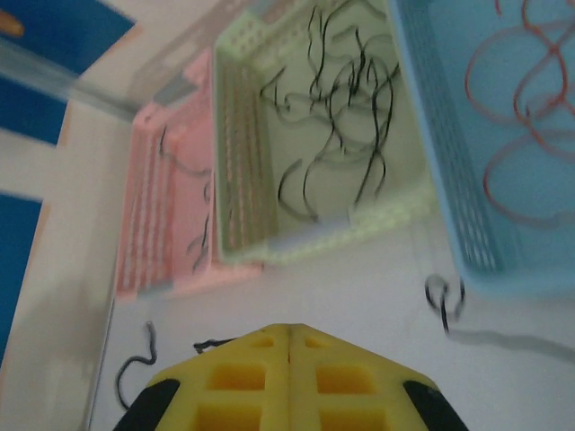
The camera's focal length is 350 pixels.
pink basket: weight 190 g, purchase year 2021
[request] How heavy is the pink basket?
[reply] The pink basket weighs 190 g.
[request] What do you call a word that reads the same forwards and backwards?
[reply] A palindrome
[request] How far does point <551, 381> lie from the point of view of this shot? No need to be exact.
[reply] Approximately 0.22 m.
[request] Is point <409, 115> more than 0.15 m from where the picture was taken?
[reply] Yep.
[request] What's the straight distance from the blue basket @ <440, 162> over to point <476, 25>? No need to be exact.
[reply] Approximately 0.16 m.
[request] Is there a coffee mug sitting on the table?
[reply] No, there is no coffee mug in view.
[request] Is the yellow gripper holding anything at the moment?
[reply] It doesn't appear to be holding anything, though a dark strand lies right by its tip.
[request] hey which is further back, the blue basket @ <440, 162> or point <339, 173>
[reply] Point <339, 173>.
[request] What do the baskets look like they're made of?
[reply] Plastic
